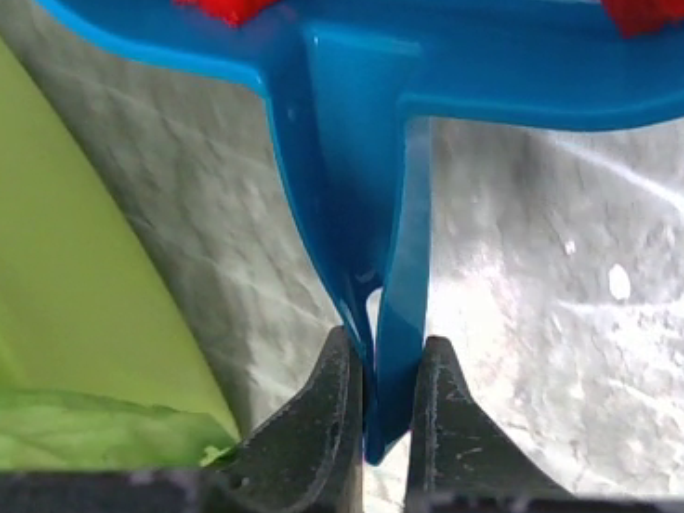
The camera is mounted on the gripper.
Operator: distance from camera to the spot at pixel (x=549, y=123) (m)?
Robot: Around 0.083 m
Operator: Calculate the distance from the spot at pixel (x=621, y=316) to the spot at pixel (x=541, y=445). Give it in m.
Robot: Around 0.047 m
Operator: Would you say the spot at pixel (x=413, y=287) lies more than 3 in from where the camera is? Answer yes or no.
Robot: Yes
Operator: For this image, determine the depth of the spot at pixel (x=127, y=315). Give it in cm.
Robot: Around 19.2 cm
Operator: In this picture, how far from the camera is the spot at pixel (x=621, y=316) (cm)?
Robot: Around 18.1 cm
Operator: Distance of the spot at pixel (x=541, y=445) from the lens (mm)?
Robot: Around 202 mm
